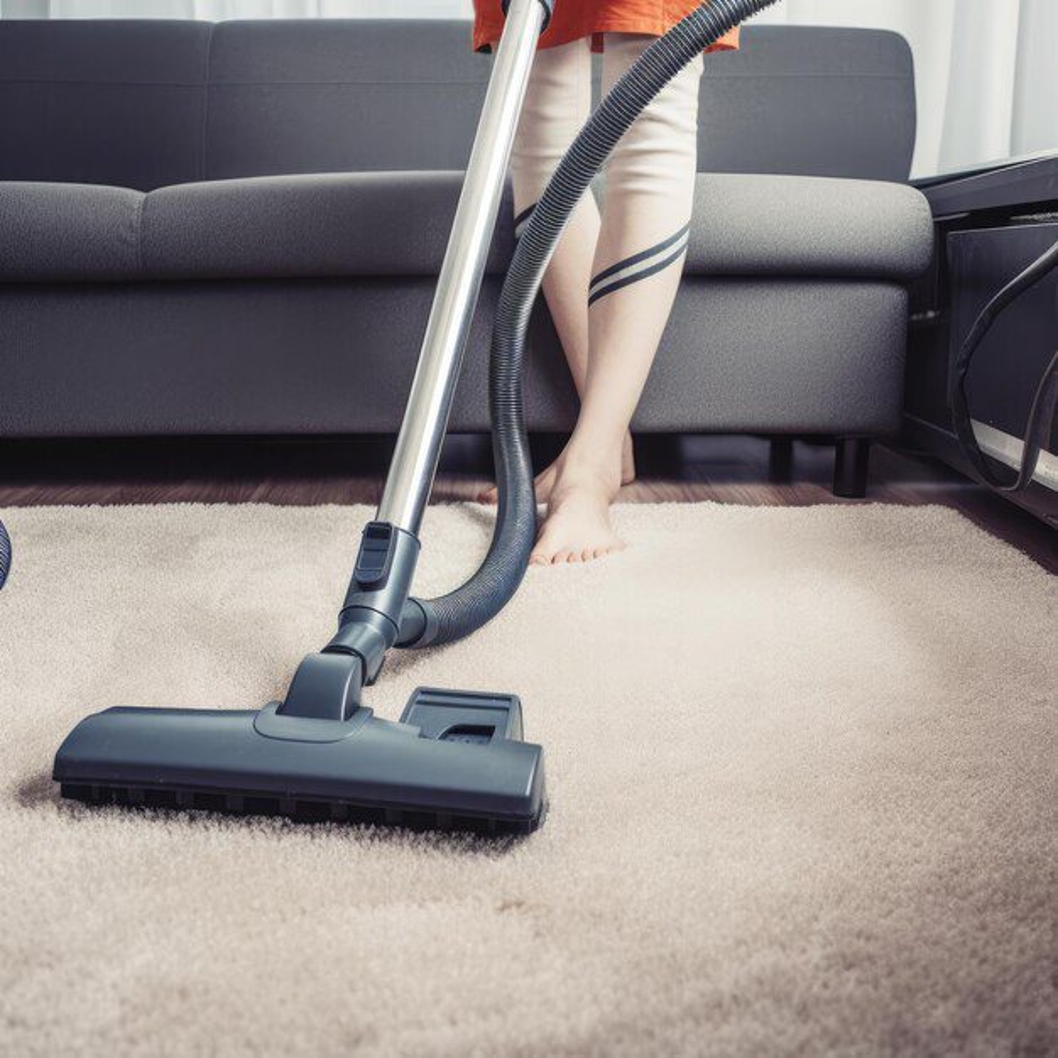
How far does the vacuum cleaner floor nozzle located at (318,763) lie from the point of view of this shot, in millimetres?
Somewhere near 897 mm.
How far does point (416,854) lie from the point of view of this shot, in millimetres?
Somewhere near 897 mm.
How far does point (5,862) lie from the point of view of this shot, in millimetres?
Somewhere near 889 mm.
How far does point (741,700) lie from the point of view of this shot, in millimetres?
Somewhere near 1051 mm.
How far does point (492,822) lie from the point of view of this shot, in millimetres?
Somewhere near 892 mm.
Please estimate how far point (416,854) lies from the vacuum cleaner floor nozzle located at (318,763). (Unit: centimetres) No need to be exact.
Best guess: 7 cm.
